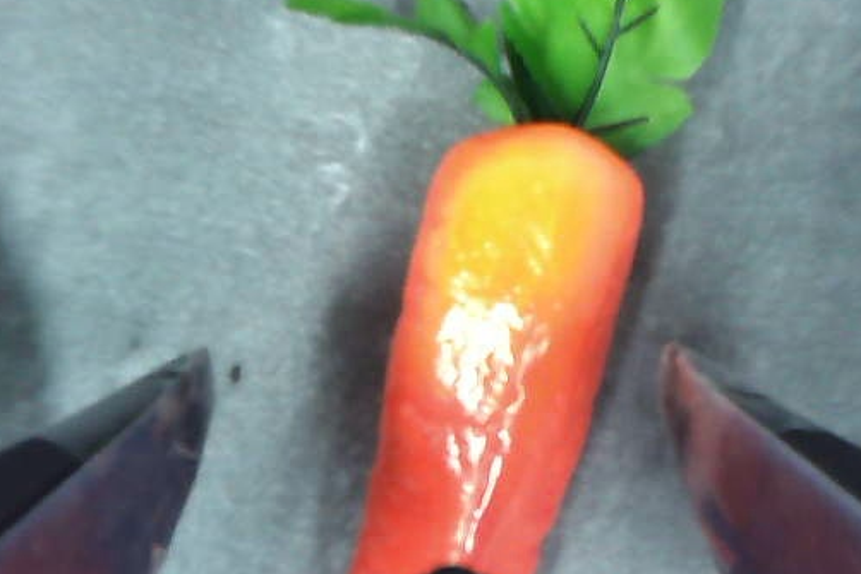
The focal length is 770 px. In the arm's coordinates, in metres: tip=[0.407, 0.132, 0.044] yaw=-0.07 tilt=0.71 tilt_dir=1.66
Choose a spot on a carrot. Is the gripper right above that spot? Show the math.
Carrot: at (503, 343)
Going straight down, the gripper lands at: (440, 367)
Gap right in the image ≈ 0.012 m
Gap up in the image ≈ 0.003 m
Image right, in the arm's axes = (cos(yaw), sin(yaw)) = (cos(-0.07), sin(-0.07)) = (0.998, -0.070)
Image up, in the arm's axes = (-sin(yaw), cos(yaw)) = (0.070, 0.998)
Move = gap right * image right + gap up * image up = 0.012 * (0.998, -0.070) + 0.003 * (0.070, 0.998) = (0.012, 0.002) m
New position = tip + move = (0.407, 0.132) + (0.012, 0.002) = (0.419, 0.134) m
Length of the move = sqrt(0.012^2 + 0.002^2) = 0.012 m
Lined up (within 0.02 m)? 0.012 < 0.02, so yes
